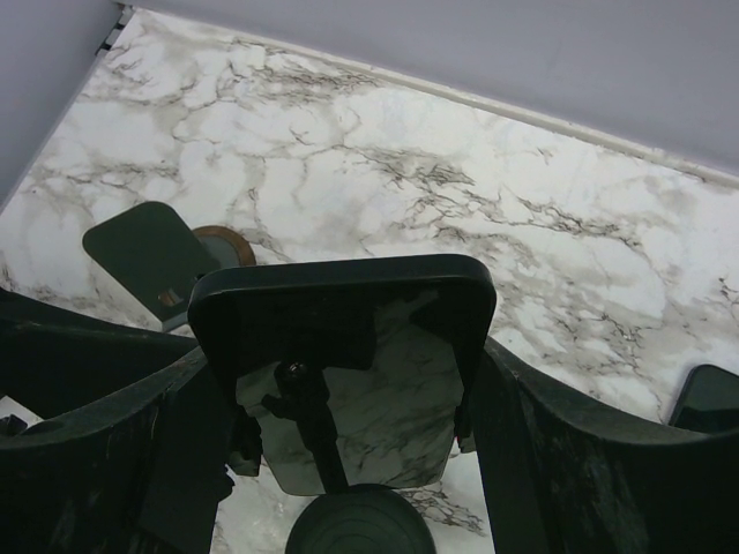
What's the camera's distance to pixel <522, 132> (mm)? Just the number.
404
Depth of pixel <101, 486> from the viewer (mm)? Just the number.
70
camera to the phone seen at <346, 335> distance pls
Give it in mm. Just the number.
107
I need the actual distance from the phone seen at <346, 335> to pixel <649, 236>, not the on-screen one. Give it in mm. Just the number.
347
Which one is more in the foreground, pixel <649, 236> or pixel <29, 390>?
pixel <29, 390>
